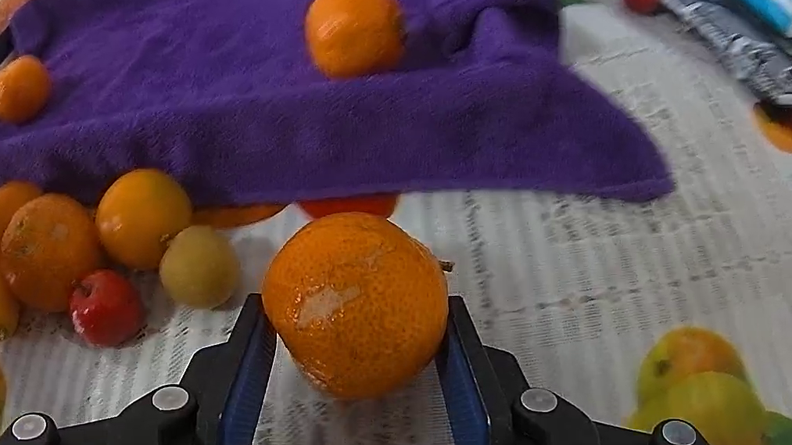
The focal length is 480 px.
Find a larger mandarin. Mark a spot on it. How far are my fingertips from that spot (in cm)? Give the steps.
Where the fingertips would meet: at (359, 318), depth ≈ 12.9 cm
Larger mandarin: at (356, 303), depth ≈ 9.2 cm
Ahead = object depth - fingertip depth = 9.2 - 12.9 = -3.7 cm
Right of the fingertips ≈ -0.1 cm
Down from the fingertips ≈ -1.4 cm
Straight-line distance = sqrt(ahead^2 + right^2 + down^2) = sqrt((-3.7)^2 + (-0.1)^2 + (-1.4)^2) = 4.0 cm
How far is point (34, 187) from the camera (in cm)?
16.6
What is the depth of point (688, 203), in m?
0.141
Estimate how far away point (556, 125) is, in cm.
14.6
